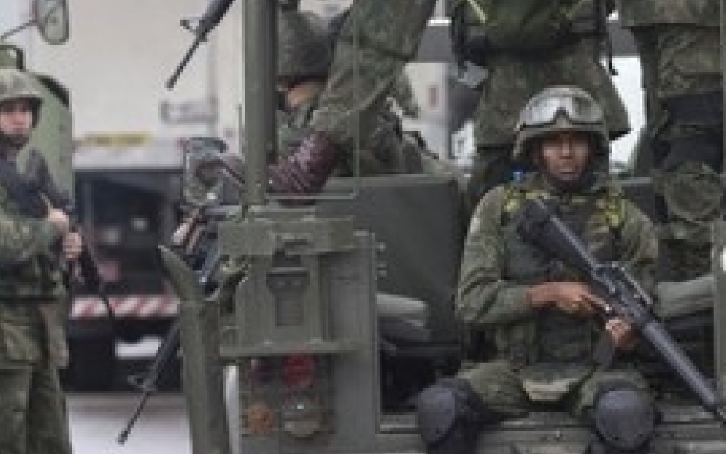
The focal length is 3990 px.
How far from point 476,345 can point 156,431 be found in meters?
9.73

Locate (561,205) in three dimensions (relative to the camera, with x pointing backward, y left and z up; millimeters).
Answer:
(-10857, -539, 58)

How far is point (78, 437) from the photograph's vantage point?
20.3m

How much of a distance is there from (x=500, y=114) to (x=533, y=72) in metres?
0.16

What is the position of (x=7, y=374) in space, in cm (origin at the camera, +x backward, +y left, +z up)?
(-1398, 123, -51)

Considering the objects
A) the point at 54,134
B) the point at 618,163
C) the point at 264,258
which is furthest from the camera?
the point at 54,134

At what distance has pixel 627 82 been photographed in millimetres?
17922

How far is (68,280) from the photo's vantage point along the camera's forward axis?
1437 cm

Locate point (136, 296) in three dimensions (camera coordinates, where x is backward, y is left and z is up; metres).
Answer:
(-23.34, 1.32, -0.40)

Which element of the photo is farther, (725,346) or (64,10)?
(64,10)

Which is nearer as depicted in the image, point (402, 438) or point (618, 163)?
point (402, 438)

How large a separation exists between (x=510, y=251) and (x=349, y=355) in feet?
2.25

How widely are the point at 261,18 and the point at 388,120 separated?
147 centimetres

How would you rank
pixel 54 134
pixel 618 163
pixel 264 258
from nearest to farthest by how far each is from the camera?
pixel 264 258, pixel 618 163, pixel 54 134

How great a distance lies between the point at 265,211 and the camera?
10.3m

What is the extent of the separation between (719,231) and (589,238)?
1.85 feet

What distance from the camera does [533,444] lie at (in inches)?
411

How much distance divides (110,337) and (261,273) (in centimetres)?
1361

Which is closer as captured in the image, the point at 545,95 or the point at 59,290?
the point at 545,95

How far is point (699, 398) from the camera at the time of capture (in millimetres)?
10379

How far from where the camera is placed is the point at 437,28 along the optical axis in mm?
13629

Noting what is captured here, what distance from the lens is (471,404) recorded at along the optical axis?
1044cm

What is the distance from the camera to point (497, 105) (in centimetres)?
1145
